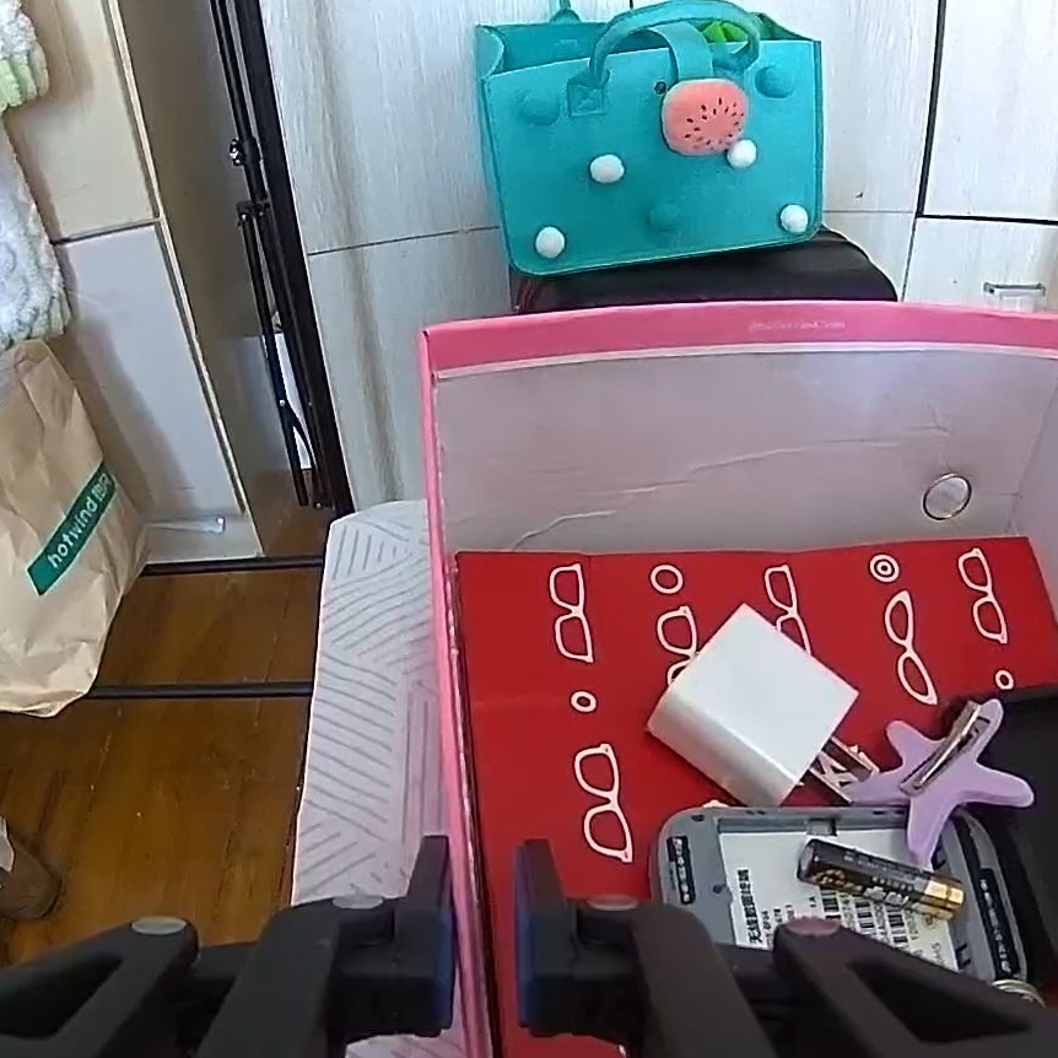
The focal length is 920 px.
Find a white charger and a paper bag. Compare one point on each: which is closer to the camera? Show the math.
White charger: pixel (752, 703), depth ≈ 23.0 cm
Paper bag: pixel (4, 578), depth ≈ 87.9 cm
Compare the depths: 23.0 < 87.9
Closer to the camera: white charger
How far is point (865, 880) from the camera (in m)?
0.201
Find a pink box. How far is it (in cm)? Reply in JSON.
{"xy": [740, 327], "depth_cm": 23.8}
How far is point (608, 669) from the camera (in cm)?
25.8
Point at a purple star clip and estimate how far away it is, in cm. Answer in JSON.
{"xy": [955, 765], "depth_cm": 21.9}
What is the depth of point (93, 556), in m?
0.998
